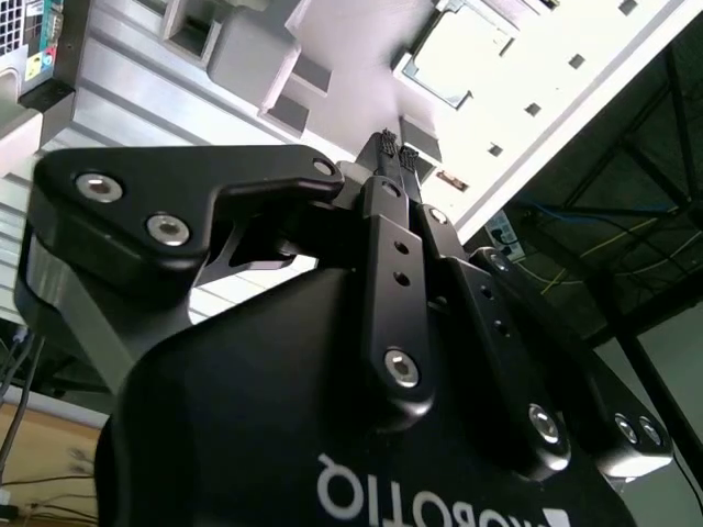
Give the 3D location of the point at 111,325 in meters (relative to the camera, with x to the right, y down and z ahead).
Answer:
(-0.038, 0.010, 0.069)

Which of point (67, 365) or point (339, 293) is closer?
point (339, 293)

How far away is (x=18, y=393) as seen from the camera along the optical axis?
903 mm

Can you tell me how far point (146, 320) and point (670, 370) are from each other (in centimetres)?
139.6

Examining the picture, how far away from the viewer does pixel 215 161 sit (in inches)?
3.78

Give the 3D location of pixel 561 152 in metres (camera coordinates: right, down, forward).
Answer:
(0.576, -0.298, 1.172)

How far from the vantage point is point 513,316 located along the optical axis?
11.5cm

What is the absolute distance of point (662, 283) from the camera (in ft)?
4.961

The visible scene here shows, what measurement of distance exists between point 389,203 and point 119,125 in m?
0.290

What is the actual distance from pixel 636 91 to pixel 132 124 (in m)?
1.186

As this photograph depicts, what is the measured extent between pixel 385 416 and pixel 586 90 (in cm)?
32.6

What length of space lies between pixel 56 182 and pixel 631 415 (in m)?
0.125

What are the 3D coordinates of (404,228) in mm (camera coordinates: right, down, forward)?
(14, -8, 111)

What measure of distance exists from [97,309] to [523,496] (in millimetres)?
78

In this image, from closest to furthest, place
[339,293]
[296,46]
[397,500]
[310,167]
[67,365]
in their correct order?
[397,500], [339,293], [310,167], [296,46], [67,365]

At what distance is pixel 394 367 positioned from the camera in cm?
7.2

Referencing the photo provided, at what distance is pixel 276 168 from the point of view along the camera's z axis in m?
0.106

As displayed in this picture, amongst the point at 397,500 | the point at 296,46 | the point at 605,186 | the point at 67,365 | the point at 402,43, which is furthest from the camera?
the point at 67,365

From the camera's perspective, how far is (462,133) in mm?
333

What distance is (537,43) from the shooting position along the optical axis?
0.289 metres

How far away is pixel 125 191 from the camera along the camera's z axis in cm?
7.6

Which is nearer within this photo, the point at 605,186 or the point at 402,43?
the point at 402,43

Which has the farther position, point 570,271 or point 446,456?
point 570,271
